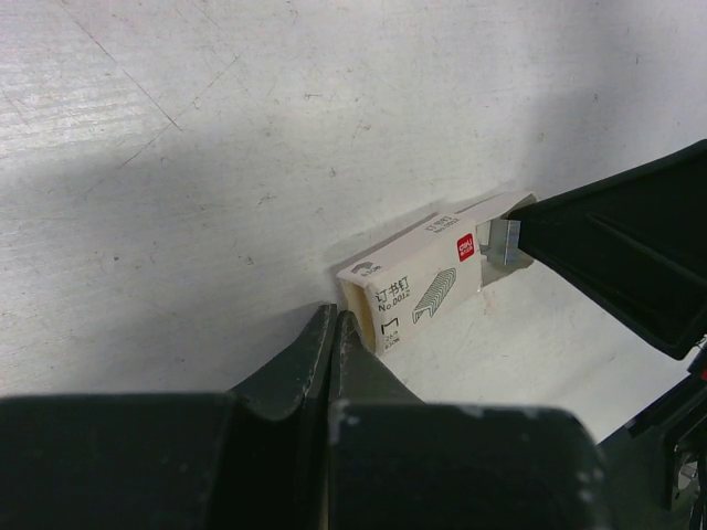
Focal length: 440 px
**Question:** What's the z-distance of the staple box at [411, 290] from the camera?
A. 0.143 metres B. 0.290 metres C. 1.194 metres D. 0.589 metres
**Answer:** A.

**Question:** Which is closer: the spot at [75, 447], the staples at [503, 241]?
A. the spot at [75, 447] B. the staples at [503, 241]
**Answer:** A.

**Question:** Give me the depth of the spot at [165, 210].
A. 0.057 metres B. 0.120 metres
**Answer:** B.

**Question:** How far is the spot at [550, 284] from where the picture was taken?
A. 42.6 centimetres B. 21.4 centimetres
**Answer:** B.

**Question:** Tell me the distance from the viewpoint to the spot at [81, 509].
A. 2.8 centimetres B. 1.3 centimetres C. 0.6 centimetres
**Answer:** A.

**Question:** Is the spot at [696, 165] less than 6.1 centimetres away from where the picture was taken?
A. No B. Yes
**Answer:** A.

